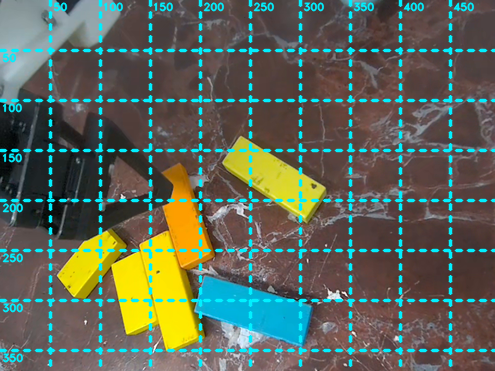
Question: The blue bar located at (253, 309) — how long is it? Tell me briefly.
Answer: It measures roughly 9.0 centimeters.

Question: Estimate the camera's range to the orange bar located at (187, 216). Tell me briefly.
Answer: 30.0 centimeters from the camera.

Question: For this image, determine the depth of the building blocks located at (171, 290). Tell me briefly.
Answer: Estimated at 28.7 centimeters.

